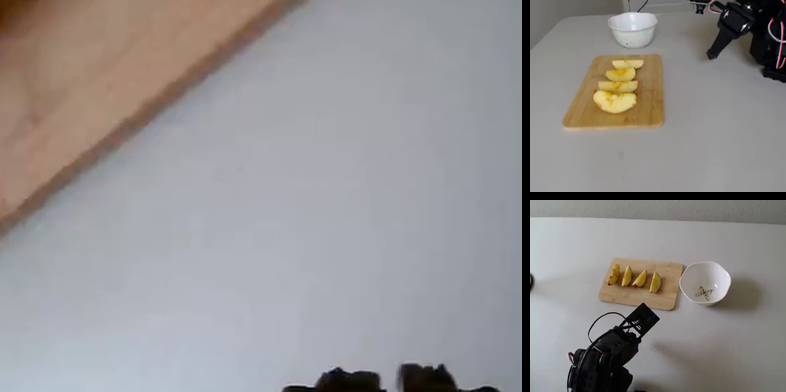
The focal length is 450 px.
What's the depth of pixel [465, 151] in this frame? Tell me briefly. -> 4.7 inches or so.
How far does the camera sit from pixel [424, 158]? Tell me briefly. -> Somewhere near 4.8 inches.
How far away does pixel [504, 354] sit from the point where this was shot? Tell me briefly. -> The camera is 4.6 inches from pixel [504, 354].
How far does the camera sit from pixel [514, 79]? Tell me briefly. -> Looks like 4.5 inches.
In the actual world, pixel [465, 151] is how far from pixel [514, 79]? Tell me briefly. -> Close to 0.9 inches.
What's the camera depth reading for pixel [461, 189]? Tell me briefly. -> Depth: 4.7 inches.
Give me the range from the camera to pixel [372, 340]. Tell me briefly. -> Looks like 5.1 inches.
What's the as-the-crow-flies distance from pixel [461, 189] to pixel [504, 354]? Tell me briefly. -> Best guess: 1.8 inches.
